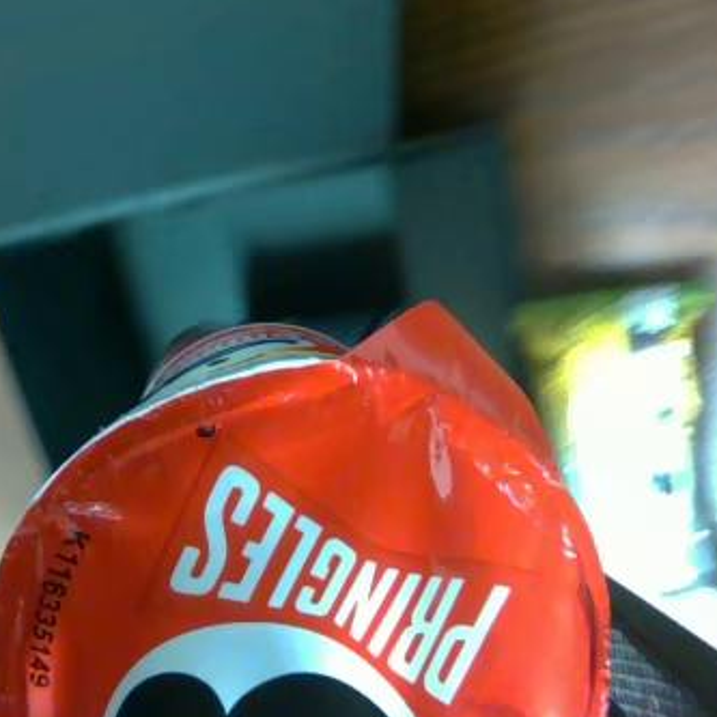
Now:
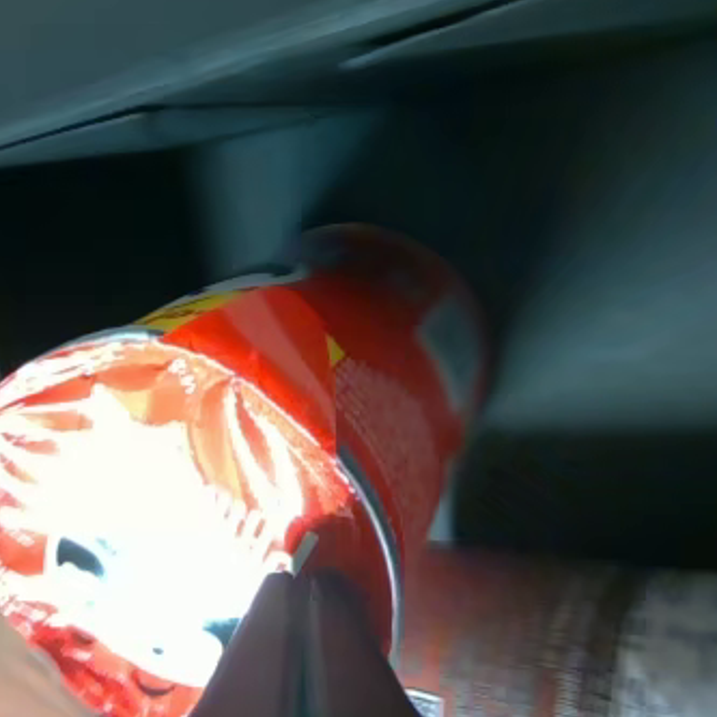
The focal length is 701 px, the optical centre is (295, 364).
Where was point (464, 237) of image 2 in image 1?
[275, 273]
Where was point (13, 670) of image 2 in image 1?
hidden
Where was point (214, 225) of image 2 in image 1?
[132, 271]
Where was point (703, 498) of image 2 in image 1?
hidden
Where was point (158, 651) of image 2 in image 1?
hidden
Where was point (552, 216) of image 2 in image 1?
[317, 260]
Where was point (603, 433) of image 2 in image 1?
hidden
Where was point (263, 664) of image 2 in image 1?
on the gripper
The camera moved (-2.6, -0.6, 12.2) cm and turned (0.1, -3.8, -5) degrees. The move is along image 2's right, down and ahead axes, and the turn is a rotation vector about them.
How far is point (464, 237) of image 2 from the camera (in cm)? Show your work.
Same point in image 1: (275, 273)
Lens distortion: small
Without the rotation = (275, 273) rotated by (-0.1, 3.8, 5) degrees = (329, 275)
Disparity in x = 329 − 464 = -135 px
Pixels from centre = 329 − 295 = 34 px
Depth = (focal length × move right − pixels from centre × move ahead) ÷ disparity = (701 × (-2.6) − 34 × 12.2) ÷ (-135) = (-1822.6 − 414.8) ÷ (-135) = -2237.4 ÷ (-135) = 16.6 cm
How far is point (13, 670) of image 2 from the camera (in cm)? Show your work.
Same point in image 1: hidden, so can't triangulate
Depth by eye ≈ 47.4 cm
